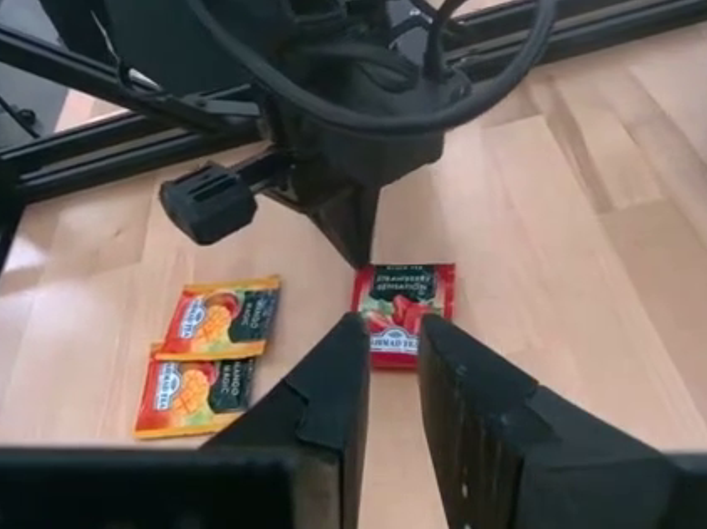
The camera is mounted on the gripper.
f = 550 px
Along the approach vector, what's the offset from the TCP to the red sachet at 401,310? Use cm.
about 21.0cm

Tell me if the red sachet at 401,310 is further right than the fingers. True or false?
true

